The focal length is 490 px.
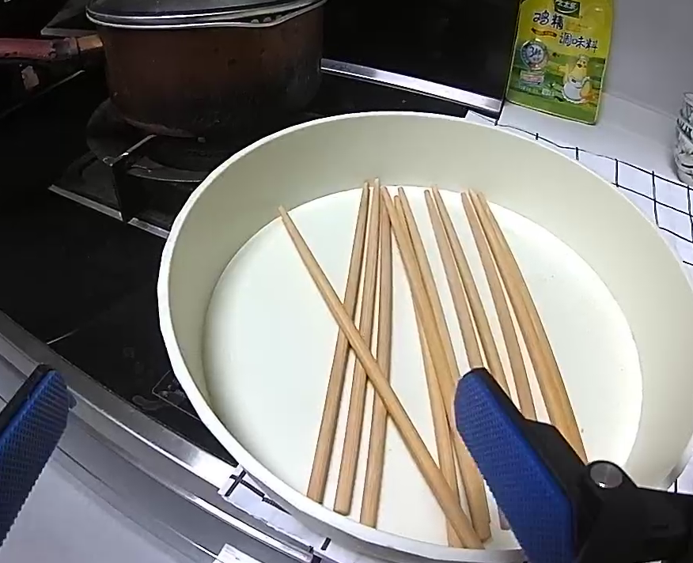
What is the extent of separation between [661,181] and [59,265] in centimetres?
57.6

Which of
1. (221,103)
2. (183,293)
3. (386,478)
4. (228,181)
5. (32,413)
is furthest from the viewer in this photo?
(221,103)

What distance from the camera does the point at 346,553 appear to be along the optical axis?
0.201 metres

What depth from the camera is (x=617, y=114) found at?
0.546m

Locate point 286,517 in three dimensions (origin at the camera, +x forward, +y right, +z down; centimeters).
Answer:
(20.5, -2.4, 11.0)

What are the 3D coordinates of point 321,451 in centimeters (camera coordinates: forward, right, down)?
(21.0, -0.9, 7.7)

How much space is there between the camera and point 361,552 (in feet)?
0.617

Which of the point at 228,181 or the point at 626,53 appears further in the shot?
the point at 626,53

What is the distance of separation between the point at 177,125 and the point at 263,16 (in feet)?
0.333

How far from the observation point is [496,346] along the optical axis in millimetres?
264

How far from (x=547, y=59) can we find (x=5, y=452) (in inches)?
24.82

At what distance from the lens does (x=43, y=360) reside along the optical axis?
0.818 ft

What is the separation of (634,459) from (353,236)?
0.222 meters

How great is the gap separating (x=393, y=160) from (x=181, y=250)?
0.599ft

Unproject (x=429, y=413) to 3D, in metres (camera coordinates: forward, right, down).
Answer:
(0.232, 0.042, 0.065)

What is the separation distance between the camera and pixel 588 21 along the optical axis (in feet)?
1.605

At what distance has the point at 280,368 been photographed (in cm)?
24.3

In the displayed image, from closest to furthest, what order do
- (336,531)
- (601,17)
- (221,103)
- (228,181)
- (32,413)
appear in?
(32,413) < (336,531) < (228,181) < (221,103) < (601,17)

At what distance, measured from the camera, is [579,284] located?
30.6 centimetres

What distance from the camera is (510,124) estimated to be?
524mm

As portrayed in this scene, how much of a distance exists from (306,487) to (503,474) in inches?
5.00

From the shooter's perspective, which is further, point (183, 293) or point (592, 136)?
point (592, 136)

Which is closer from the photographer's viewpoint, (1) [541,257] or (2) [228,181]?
(2) [228,181]
